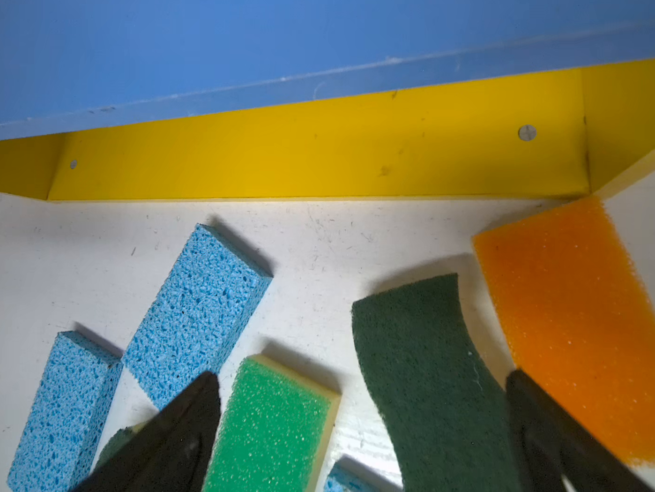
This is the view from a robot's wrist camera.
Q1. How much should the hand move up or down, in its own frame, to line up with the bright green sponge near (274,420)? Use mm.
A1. down by 114 mm

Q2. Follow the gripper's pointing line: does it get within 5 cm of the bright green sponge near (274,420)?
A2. no

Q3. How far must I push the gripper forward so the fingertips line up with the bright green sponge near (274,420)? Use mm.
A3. 59 mm

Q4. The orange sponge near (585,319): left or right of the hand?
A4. right

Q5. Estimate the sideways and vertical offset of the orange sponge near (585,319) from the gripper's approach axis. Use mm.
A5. right by 112 mm / down by 31 mm

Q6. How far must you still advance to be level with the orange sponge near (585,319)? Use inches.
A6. 2.1 in

